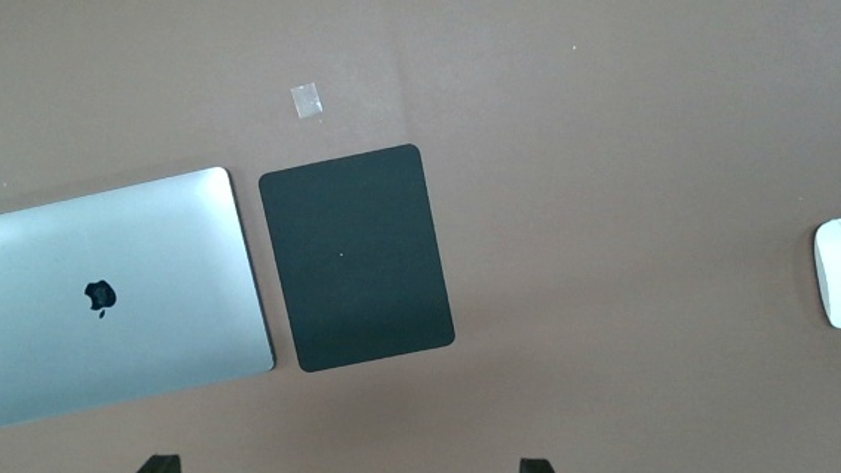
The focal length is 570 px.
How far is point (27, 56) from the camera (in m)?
0.56
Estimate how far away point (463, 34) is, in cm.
55.4
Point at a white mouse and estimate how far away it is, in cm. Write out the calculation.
Location: (834, 244)
Edge pixels: (835, 219), (835, 325)
Span in pixels = 325 − 219 = 106 px
Physical span ≈ 10.8 cm
Distance from the camera = focal length × physical span / span in pixels = 570 × 10.8 / 106 = 58.1 cm
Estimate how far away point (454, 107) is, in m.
0.56
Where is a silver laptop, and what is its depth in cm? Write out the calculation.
Location: (111, 296)
Edge pixels: (81, 197), (125, 399)
Span in pixels = √((125 − 81)² + (399 − 197)²) = 207 px
Physical span ≈ 21.1 cm
Distance from the camera = focal length × physical span / span in pixels = 570 × 21.1 / 207 = 58.1 cm
